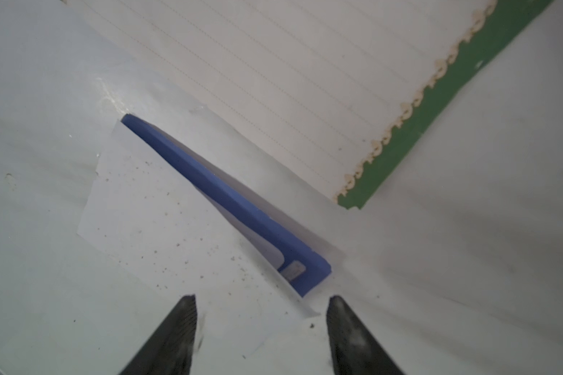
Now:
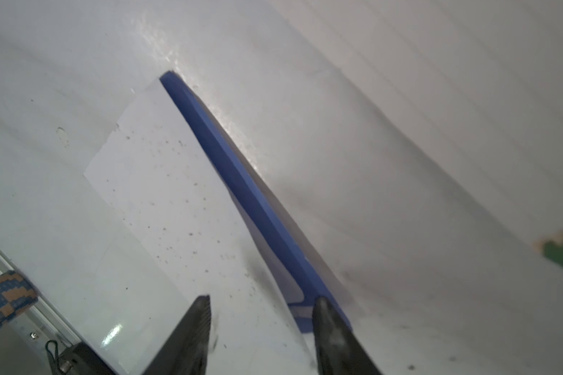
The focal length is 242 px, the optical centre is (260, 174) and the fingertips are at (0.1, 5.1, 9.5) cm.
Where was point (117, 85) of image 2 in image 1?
[59, 133]
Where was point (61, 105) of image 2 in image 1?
[10, 154]
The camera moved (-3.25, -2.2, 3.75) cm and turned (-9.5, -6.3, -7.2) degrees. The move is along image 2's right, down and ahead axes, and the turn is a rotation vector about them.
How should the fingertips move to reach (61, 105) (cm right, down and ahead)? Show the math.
In image 1: (10, 154)
Lens distortion: small, but non-square pixels can throw off triangulation
Estimated depth ≈ 12.1 cm
Right of the camera ≈ -10.0 cm
Down from the camera ≈ -3.2 cm
Offset = (right, down, depth) - fingertips = (-10.0, -3.2, 12.1) - (0.1, 5.1, 9.5) = (-10.1, -8.3, 2.6) cm
Between the fingers? no
